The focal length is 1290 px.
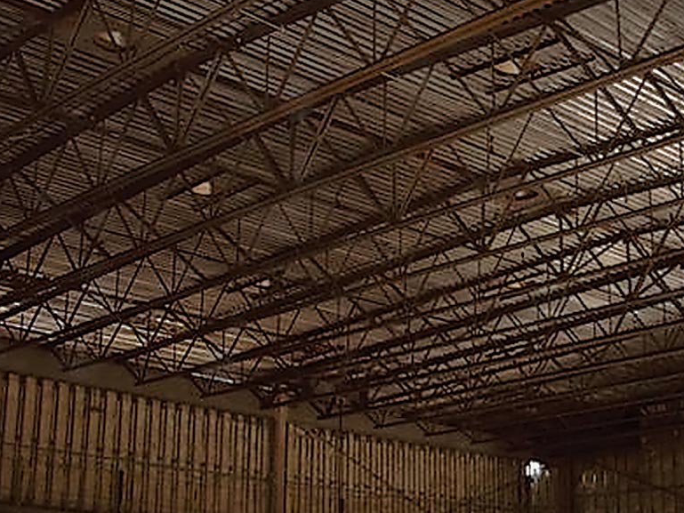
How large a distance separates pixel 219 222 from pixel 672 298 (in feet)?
43.8

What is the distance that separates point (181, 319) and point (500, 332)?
9.32m

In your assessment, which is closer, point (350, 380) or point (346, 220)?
point (346, 220)

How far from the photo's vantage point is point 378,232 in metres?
28.2

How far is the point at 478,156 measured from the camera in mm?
26657

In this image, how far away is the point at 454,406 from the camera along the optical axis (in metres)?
46.7

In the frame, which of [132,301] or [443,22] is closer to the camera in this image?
[443,22]

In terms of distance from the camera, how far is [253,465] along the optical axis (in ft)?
144

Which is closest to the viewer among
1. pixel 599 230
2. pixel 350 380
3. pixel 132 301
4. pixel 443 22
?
pixel 443 22

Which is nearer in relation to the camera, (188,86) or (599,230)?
(188,86)

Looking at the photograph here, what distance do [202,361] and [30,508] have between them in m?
9.01

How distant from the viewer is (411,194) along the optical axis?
26.8 meters

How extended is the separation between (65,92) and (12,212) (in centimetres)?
700

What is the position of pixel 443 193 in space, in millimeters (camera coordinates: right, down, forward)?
(2172, -1353, 27559)

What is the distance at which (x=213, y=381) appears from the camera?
43.1m

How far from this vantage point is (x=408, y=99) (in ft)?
78.8

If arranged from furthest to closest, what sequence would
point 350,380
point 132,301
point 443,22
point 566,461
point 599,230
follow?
point 566,461, point 350,380, point 132,301, point 599,230, point 443,22

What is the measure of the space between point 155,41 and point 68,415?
1976 centimetres

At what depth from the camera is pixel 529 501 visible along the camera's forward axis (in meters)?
52.0

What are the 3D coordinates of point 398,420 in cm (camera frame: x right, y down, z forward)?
(212, 613, 4818)

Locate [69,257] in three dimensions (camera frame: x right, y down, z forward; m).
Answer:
(-6.42, 0.02, 30.48)

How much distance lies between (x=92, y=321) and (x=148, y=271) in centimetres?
200

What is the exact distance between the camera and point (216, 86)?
23.7 meters
